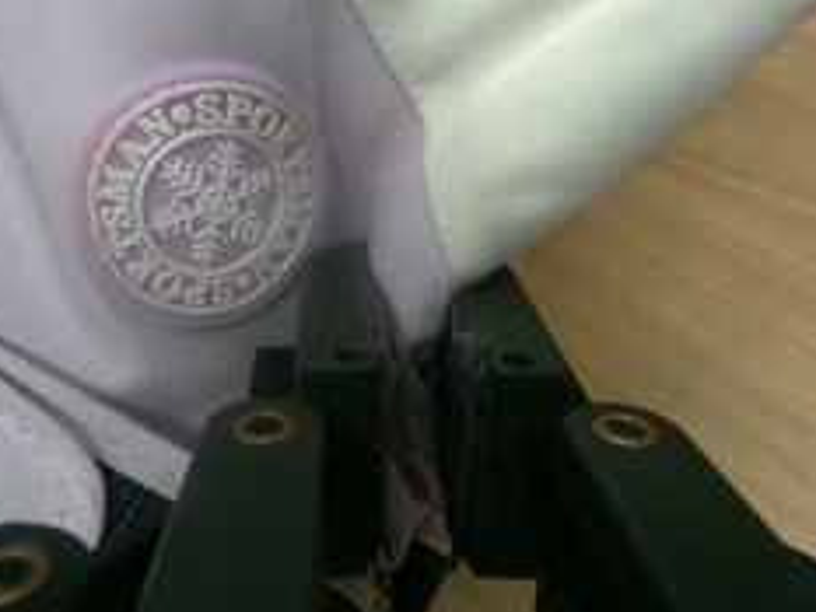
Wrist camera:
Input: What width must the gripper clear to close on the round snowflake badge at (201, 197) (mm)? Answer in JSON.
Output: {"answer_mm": 28}
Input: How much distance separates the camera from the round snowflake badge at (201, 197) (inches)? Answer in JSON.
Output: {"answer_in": 3.4}
